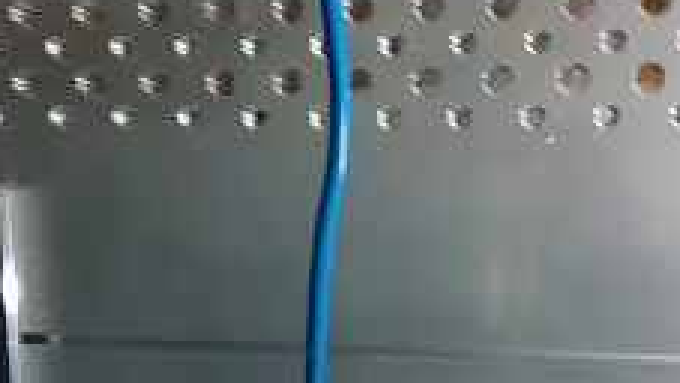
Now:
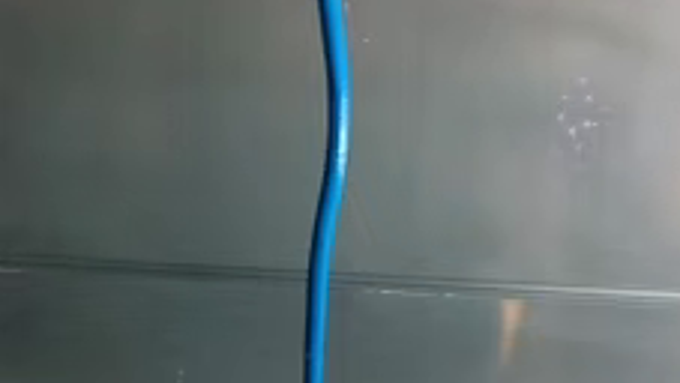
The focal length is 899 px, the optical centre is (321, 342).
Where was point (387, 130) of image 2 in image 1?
[386, 240]
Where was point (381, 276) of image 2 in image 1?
[383, 351]
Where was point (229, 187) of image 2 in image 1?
[263, 283]
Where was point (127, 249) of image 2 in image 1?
[183, 332]
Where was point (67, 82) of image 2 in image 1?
[137, 205]
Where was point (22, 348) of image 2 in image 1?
out of view
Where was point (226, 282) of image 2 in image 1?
[261, 357]
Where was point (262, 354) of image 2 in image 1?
out of view
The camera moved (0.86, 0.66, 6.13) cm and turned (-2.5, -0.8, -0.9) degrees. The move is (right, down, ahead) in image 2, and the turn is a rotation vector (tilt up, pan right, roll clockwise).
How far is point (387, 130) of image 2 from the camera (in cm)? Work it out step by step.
In image 1: (386, 240)
Lens distortion: small
Corrected for the turn = (386, 240) rotated by (2.5, 0.8, 0.9) degrees = (401, 201)
Parallax in y = 201 - 130 = 71 px
Pixels from centre = 201 - 342 = -141 px
Depth = (focal length · move down - pixels from centre · move ahead) / parallax = (899 · 0.66 - (-141) · 6.13) / 71 = (593.34 - (-864.33)) / 71 = 1457.67 / 71 = 20.5 cm
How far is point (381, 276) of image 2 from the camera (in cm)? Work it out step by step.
In image 1: (383, 351)
Lens distortion: small
Corrected for the turn = (383, 351) rotated by (2.5, 0.8, 0.9) degrees = (396, 313)
Parallax in y = 313 - 276 = 37 px
Pixels from centre = 313 - 342 = -29 px
Depth = (focal length · move down - pixels from centre · move ahead) / parallax = (899 · 0.66 - (-29) · 6.13) / 37 = (593.34 - (-177.77)) / 37 = 771.11 / 37 = 20.8 cm
